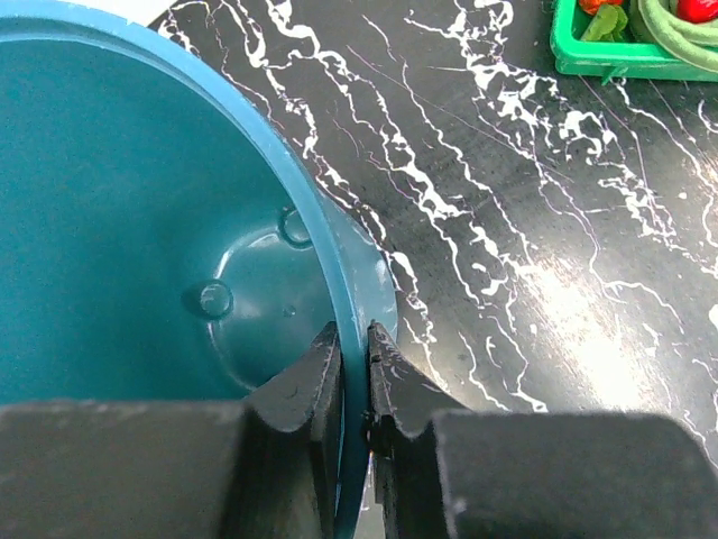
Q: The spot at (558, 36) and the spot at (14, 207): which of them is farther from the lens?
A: I'd go with the spot at (558, 36).
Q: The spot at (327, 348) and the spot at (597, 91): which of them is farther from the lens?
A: I'd go with the spot at (597, 91).
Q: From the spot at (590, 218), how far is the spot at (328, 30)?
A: They're about 11.2 in apart.
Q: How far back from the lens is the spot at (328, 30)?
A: I'd estimate 15.7 in.
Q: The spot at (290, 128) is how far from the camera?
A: Approximately 16.0 in.
